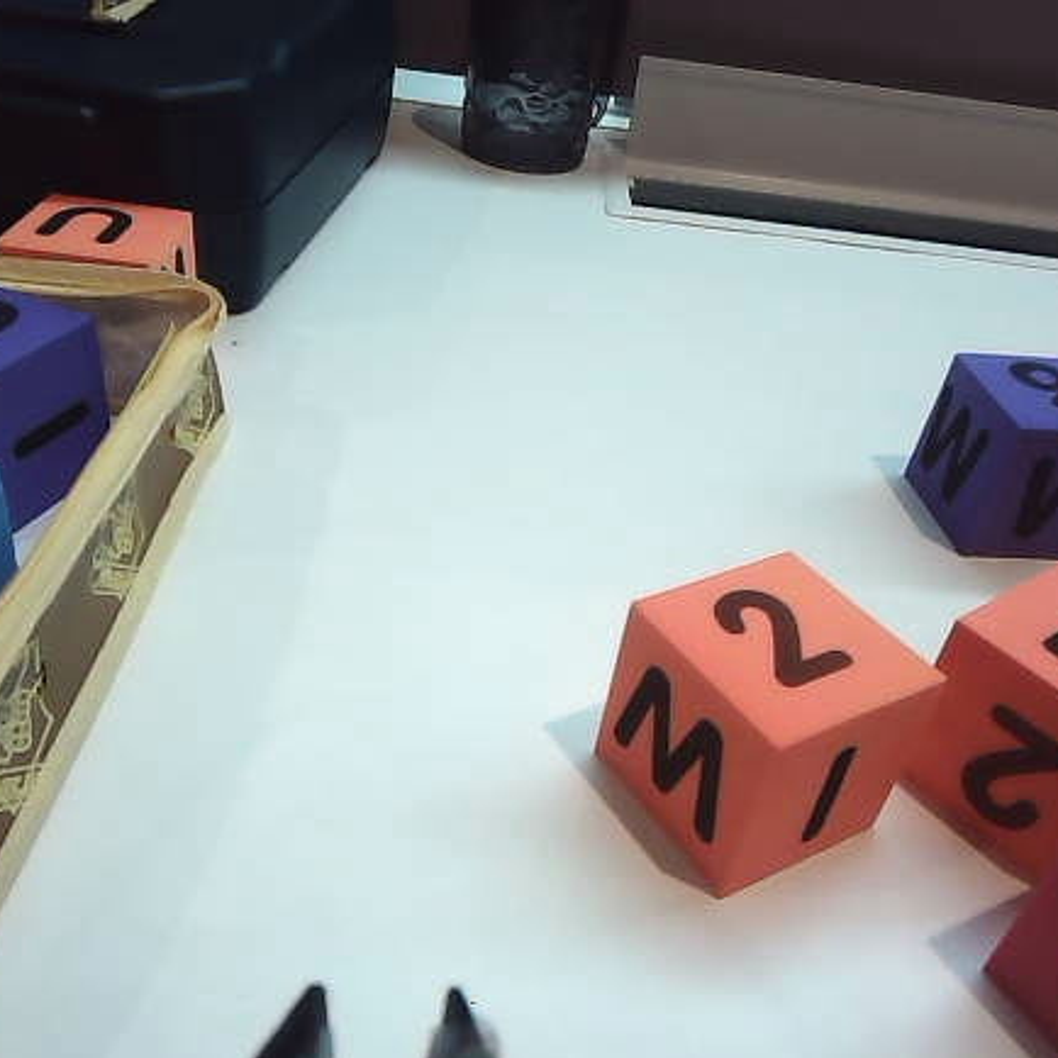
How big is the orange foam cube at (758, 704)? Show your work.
Physical size ~ 7.5 cm
Opposite edges: (665, 593), (863, 828)
Size in the image = sqrt((863 - 665)**2 + (828 - 593)**2) = 307 px
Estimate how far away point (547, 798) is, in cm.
27.0
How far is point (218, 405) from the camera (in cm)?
37.9
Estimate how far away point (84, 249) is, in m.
0.367
